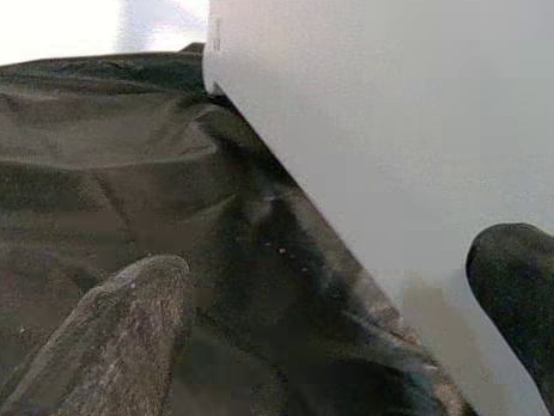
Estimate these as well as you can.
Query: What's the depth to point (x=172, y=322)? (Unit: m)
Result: The camera is 0.091m from point (x=172, y=322).
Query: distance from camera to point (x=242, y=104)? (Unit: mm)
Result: Roughly 284mm from the viewpoint.
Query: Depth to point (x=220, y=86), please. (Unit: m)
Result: Close to 0.333m.
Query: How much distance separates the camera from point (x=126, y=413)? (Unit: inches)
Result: Approximately 2.8in.
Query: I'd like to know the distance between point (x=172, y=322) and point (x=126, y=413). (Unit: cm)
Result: About 2.3cm.
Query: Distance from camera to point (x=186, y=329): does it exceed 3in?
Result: yes
